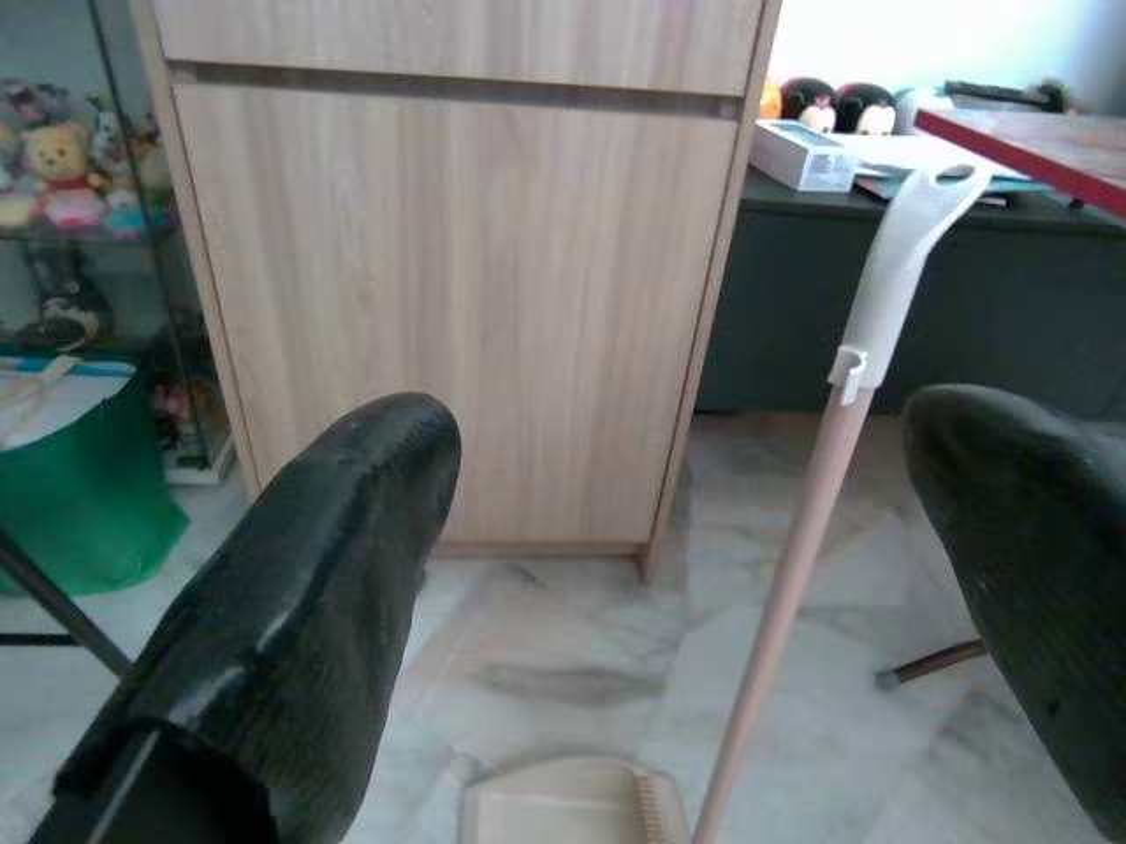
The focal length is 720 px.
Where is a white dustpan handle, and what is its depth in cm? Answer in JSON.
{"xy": [924, 210], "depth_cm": 31.0}
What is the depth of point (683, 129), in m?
0.717
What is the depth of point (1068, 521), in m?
0.070
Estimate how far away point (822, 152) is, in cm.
94.9
